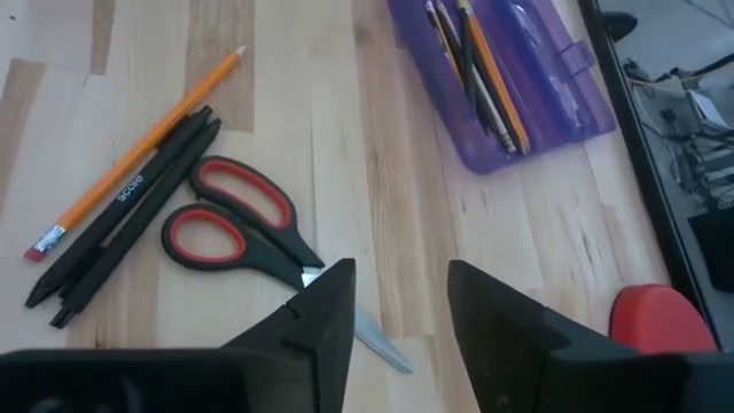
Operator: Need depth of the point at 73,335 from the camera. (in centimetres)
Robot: 18.3 cm.
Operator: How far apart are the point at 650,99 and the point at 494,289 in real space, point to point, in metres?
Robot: 3.277 m.
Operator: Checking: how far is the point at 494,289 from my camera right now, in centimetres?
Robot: 8.3 cm.
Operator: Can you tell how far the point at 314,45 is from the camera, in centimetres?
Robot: 31.1 cm.
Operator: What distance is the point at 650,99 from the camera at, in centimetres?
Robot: 258.8 cm.
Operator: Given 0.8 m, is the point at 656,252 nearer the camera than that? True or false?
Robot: True.
